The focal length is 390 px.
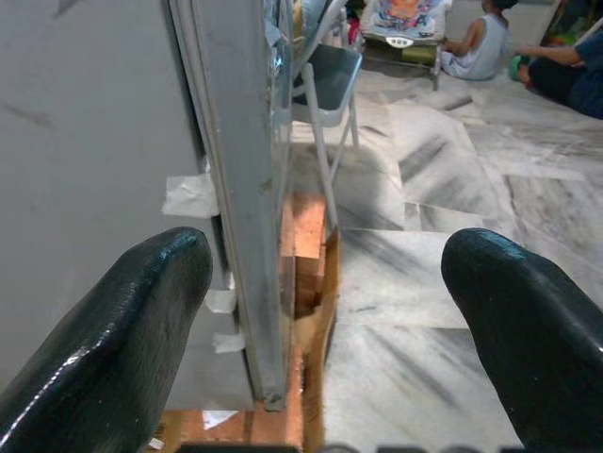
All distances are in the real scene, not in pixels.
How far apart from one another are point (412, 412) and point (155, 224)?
0.743 metres

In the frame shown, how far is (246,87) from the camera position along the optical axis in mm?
193

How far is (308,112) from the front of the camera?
85.6 centimetres

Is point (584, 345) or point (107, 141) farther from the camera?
point (107, 141)

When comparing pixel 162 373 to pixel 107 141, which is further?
pixel 107 141

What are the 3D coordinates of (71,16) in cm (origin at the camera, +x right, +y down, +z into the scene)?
(-10.0, -9.0, 16.5)

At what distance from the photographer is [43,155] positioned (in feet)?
0.724

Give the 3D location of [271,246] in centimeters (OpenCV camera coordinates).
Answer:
(-2.4, 1.6, 29.3)

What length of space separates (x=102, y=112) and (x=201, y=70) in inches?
2.34

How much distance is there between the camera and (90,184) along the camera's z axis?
0.777 feet

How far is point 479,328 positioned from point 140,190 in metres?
0.212

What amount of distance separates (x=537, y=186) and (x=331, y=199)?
814mm

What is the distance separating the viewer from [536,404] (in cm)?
6.8

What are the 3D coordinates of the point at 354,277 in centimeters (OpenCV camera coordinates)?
(13.5, 13.9, 103.2)

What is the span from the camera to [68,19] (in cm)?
16.6

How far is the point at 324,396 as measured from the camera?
0.817 meters

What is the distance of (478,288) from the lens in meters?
0.086

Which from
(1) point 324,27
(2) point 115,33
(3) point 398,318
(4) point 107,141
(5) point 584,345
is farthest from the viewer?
(3) point 398,318

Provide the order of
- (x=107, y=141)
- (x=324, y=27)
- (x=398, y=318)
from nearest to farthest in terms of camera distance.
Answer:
(x=107, y=141)
(x=324, y=27)
(x=398, y=318)

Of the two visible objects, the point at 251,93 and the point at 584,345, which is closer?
the point at 584,345

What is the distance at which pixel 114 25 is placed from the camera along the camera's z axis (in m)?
0.167

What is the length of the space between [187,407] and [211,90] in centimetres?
52.6
